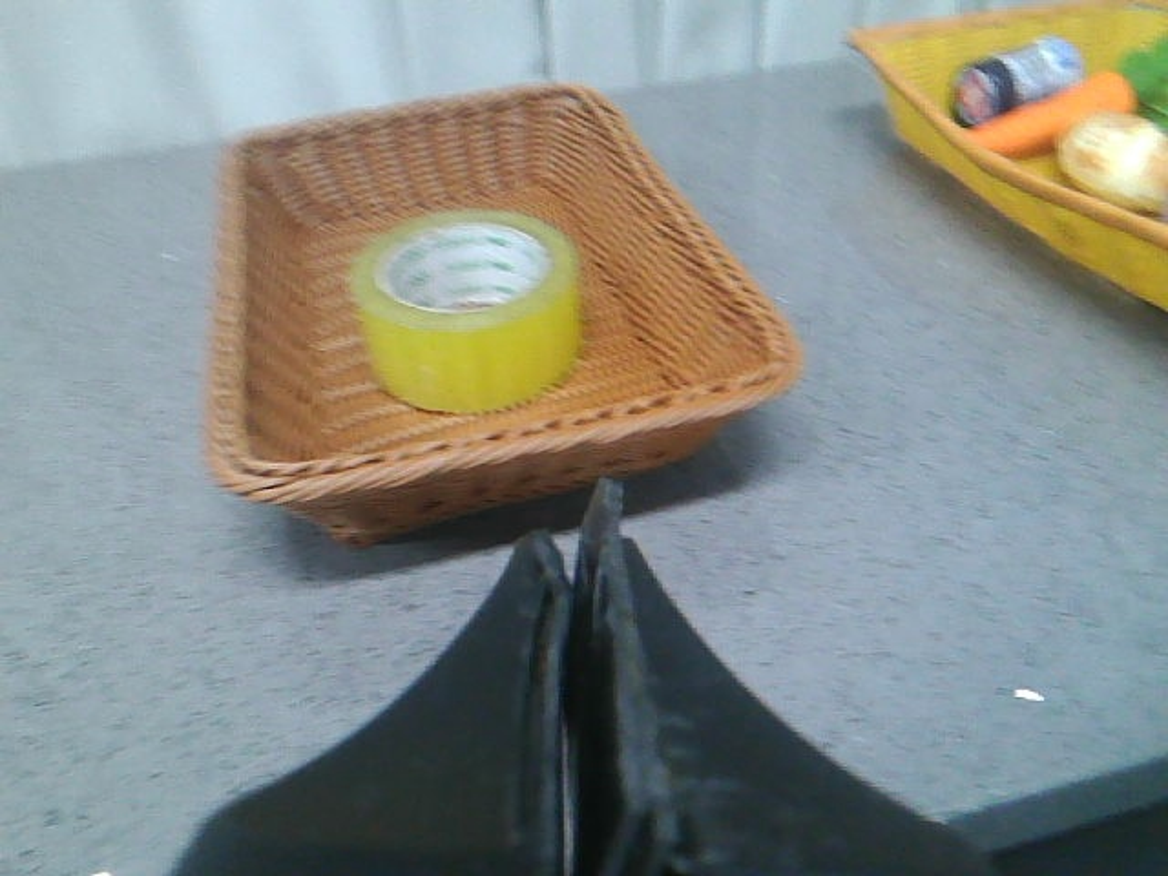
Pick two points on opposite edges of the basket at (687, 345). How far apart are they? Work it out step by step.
Real size: about 24.2 cm
Edge pixels: (210, 365), (710, 232)
Apparent size = sqrt((710 - 210)^2 + (365 - 232)^2) = 517 px
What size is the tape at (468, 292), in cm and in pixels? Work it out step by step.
Real size: about 10.3 cm
Edge pixels: (359, 315), (578, 306)
Apparent size = sqrt((578 - 359)^2 + (315 - 306)^2) = 219 px
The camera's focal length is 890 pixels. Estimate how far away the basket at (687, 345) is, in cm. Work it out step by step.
Distance from the camera = focal length * real size / apparent size = 890 * 24.2 / 517 = 41.7 cm
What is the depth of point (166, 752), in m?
0.316
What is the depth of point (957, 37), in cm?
66.4
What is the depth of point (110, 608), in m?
0.366
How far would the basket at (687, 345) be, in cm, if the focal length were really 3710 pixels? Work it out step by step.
Distance from the camera = focal length * real size / apparent size = 3710 * 24.2 / 517 = 173.7 cm
